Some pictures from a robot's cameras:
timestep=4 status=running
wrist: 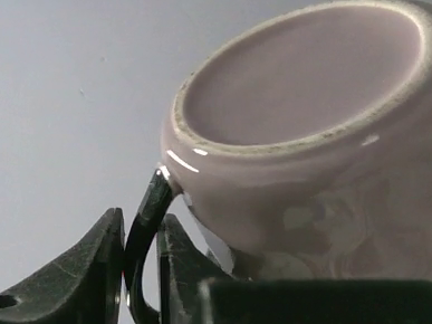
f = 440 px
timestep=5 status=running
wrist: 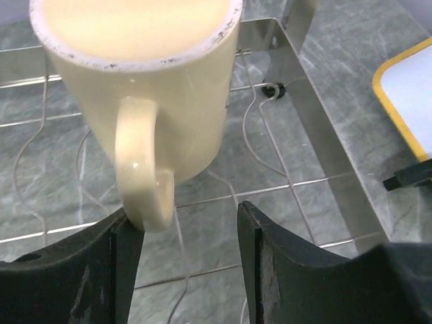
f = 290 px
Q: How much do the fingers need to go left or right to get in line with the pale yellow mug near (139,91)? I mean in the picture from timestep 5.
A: left 2 centimeters
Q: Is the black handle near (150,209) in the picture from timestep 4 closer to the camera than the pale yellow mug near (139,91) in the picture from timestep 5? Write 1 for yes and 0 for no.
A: 0
